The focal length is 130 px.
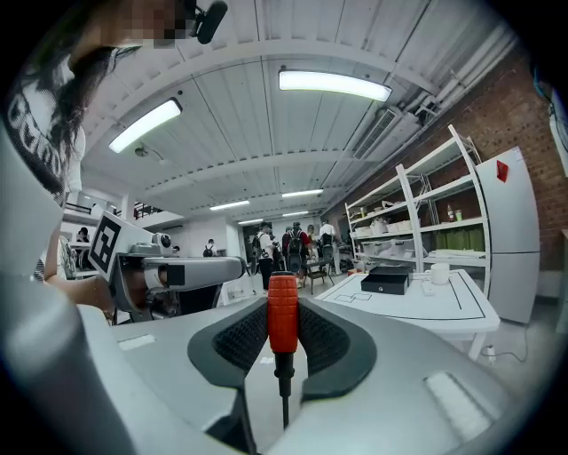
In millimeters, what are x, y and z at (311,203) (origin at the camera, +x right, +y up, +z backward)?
(1201, 1170, -5578)

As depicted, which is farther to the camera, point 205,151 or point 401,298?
point 205,151

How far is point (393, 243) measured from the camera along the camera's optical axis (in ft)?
6.37

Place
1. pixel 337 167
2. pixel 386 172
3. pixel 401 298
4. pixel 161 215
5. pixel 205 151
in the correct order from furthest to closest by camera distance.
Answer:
pixel 161 215
pixel 337 167
pixel 386 172
pixel 205 151
pixel 401 298

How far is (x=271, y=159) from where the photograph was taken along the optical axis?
254.0 centimetres

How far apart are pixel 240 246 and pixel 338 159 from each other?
186.54 inches

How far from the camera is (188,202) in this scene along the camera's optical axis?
12.600 ft

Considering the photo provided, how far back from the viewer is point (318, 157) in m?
2.57

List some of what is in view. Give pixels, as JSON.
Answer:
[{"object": "screwdriver", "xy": [282, 327]}, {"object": "black box", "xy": [385, 281]}]

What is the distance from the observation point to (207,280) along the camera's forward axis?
0.12m

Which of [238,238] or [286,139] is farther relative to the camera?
[238,238]

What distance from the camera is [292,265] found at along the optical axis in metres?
2.98

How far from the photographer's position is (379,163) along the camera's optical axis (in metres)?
2.54

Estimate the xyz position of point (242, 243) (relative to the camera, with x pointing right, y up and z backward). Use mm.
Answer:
(-1697, -529, -5539)

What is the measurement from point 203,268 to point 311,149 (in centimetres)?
302.3

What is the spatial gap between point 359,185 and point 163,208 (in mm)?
6390

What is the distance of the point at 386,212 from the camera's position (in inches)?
85.65

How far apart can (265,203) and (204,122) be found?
3.75 metres
